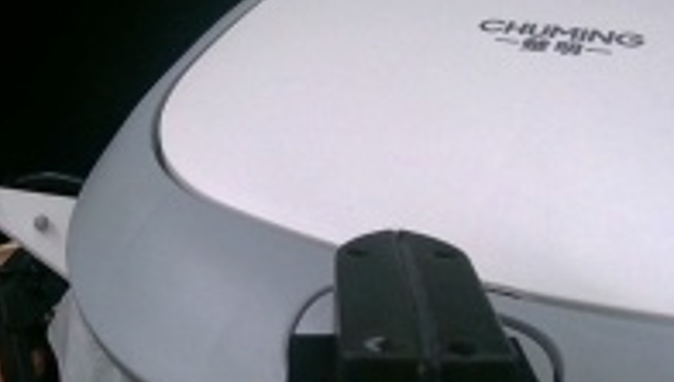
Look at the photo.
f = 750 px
Tell me which of the spot at (156, 170) and the spot at (606, 314) sits nearer to the lens. Answer in a sentence.
Checking the spot at (156, 170) against the spot at (606, 314), the one with less depth is the spot at (606, 314).
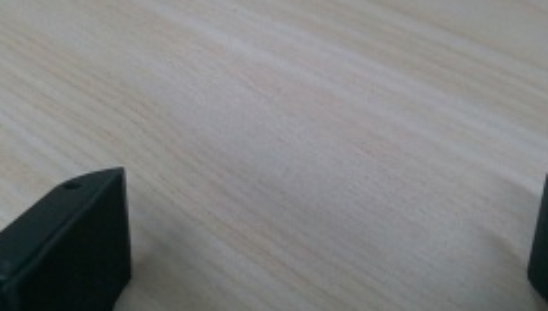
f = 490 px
Tell me which of the spot at (235, 91) and the spot at (452, 289) sits nearer to the lens. Answer in a sentence.
Checking the spot at (235, 91) against the spot at (452, 289), the one with less depth is the spot at (452, 289).
